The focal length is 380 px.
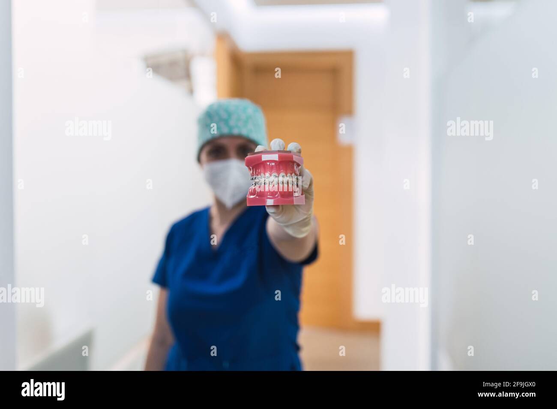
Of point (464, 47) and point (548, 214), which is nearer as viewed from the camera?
point (548, 214)

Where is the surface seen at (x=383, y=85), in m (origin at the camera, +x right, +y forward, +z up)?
(0.78, 2.85, 0.88)

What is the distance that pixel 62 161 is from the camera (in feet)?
3.85

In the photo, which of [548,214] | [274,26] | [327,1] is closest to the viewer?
[548,214]

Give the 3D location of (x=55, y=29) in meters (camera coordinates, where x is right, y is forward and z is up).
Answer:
(-0.67, 1.15, 0.53)

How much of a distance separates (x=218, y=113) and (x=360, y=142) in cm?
215

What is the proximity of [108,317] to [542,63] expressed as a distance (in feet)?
4.71

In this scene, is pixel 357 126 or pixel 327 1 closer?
pixel 327 1

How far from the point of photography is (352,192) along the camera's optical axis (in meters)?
2.98

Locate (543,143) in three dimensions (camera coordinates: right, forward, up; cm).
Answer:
(45, 65, 10)

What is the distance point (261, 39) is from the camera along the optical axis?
9.45ft

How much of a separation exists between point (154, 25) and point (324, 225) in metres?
1.83

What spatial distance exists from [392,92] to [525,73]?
650 millimetres

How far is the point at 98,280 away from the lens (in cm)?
134

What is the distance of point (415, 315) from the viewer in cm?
127

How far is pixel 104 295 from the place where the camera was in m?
1.36

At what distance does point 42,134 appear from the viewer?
1.09 metres

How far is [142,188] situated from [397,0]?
3.92 ft

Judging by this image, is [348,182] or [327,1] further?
[348,182]

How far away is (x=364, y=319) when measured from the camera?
297 cm

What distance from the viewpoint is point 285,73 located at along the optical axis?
117 inches

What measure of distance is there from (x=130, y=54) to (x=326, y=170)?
1.61 meters

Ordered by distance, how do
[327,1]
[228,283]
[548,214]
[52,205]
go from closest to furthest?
[548,214], [228,283], [52,205], [327,1]
